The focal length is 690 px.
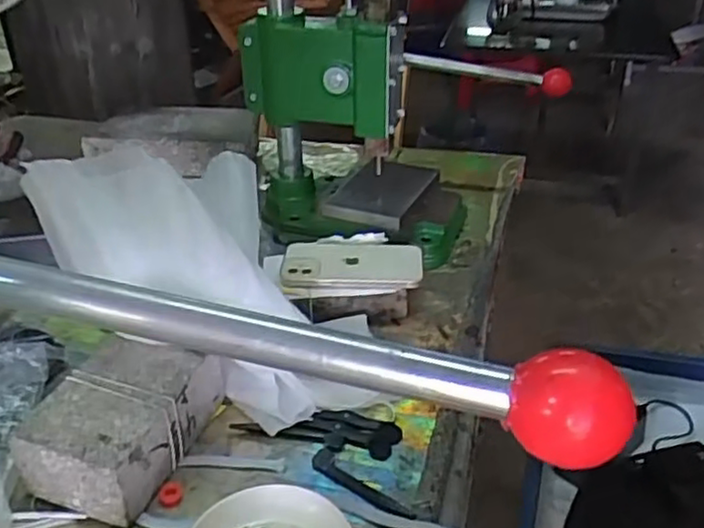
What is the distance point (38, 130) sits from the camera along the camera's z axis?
1.187 meters

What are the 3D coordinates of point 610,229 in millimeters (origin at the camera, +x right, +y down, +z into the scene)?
(705, -93, 1890)

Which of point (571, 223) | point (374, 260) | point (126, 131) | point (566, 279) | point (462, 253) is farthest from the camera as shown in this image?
point (571, 223)

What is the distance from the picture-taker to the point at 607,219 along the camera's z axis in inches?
76.12

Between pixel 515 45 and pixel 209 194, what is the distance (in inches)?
51.53

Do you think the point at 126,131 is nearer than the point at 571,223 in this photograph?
Yes

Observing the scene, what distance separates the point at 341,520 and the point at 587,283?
1.360 m

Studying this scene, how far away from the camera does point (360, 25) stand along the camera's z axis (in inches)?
29.33

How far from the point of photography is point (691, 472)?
2.531 feet

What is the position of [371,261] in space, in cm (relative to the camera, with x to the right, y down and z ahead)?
(2.0, -0.2, 72.3)

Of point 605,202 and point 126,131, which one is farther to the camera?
point 605,202

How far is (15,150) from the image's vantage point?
108.4cm

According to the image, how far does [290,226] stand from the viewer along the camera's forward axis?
84.5 cm

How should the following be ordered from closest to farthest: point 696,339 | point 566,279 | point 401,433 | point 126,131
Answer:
point 401,433 < point 126,131 < point 696,339 < point 566,279

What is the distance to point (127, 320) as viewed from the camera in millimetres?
224

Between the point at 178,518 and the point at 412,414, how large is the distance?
208mm

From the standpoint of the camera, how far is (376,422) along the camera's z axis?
1.921ft

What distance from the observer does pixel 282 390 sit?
1.922ft

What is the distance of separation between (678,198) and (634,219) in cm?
18.4

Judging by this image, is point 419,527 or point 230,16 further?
point 230,16

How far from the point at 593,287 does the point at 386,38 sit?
3.831ft

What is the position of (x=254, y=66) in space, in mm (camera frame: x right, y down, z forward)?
(-114, -230, 810)

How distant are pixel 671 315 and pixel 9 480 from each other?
1.446m
